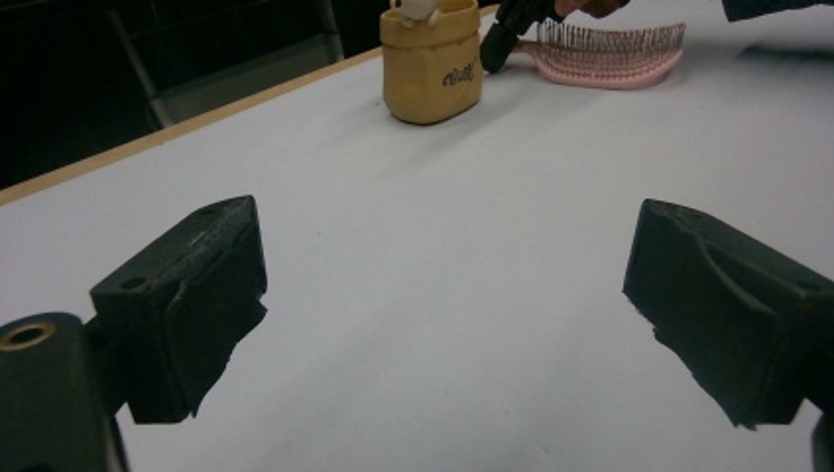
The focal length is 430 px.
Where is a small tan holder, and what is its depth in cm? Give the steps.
Position in the image: (433, 73)
Edge pixels: (384, 65), (478, 59)
Span in the image = √((478 − 384)² + (65 − 59)²) = 94 px
Physical span ≈ 7.4 cm
Distance from the camera = focal length × physical span ÷ span in the image = 430 × 7.4 ÷ 94 = 33.9 cm
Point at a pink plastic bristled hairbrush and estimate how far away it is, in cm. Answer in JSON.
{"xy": [587, 58], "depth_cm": 37.0}
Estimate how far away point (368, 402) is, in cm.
16.0
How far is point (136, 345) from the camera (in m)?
0.065
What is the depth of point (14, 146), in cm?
132.5
